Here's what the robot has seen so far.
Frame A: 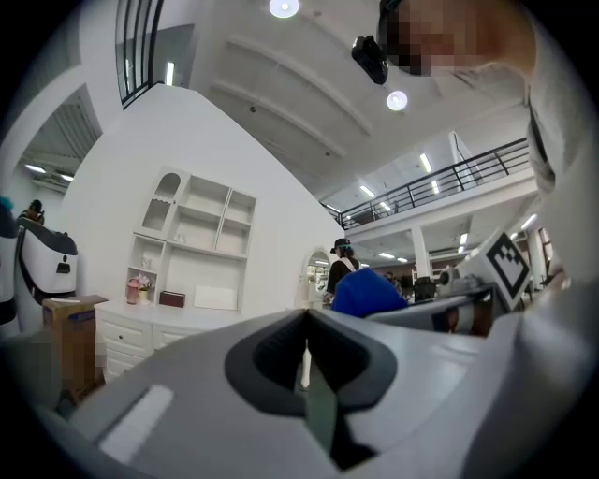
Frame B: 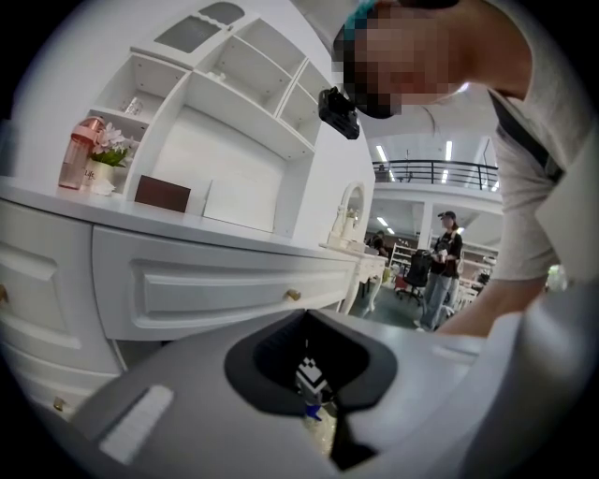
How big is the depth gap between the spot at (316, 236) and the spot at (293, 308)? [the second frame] That's about 3.1 feet.
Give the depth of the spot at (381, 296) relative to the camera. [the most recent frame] I'd estimate 8.3 feet.
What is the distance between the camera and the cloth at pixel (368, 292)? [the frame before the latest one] It's roughly 0.4 feet from the lens.
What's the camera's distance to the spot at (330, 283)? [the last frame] The spot at (330, 283) sits about 1.2 feet away.
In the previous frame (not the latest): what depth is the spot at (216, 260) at 4.1 feet from the camera.
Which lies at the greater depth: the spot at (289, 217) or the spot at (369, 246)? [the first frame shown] the spot at (369, 246)
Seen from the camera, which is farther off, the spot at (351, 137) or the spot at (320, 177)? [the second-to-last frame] That's the spot at (320, 177).
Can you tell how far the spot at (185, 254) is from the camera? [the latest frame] Maybe 0.4 feet.
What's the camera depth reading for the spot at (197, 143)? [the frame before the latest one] Maybe 4.1 feet.
